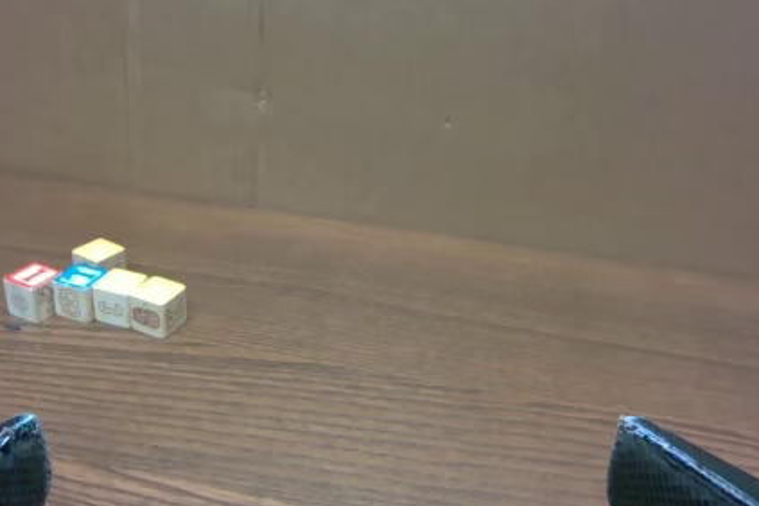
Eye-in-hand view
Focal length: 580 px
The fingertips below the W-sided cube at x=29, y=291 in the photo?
yes
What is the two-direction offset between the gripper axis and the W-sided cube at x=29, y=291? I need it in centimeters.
left: 21.4 centimeters and down: 13.9 centimeters
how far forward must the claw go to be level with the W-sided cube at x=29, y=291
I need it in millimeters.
287 millimeters
